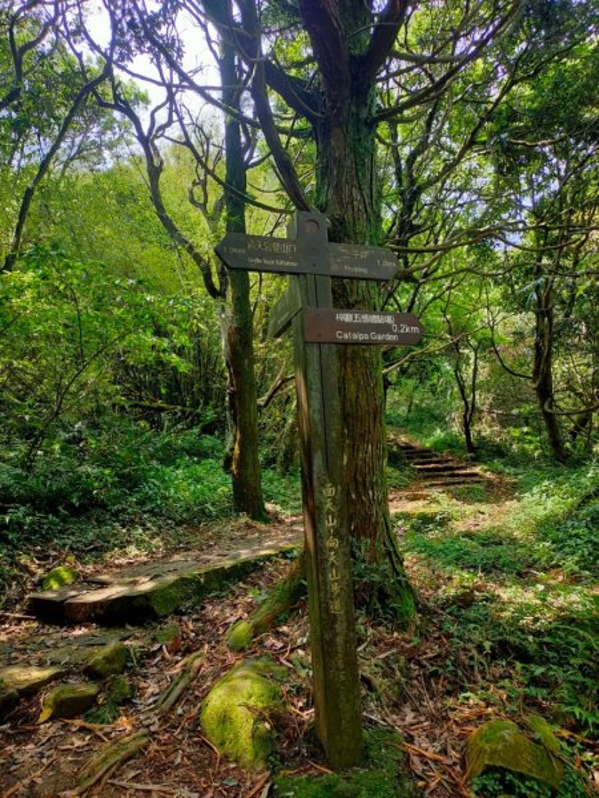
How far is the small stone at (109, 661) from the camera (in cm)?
313.1
